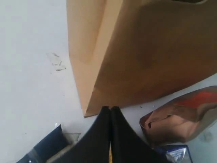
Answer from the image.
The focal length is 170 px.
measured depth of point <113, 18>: 11.0cm
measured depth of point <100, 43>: 14.3cm
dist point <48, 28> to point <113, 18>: 32.8cm
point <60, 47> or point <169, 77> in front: point <169, 77>
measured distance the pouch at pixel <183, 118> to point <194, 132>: 1.9cm
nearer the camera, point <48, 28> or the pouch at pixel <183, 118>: the pouch at pixel <183, 118>
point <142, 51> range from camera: 13.8cm
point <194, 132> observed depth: 21.1cm
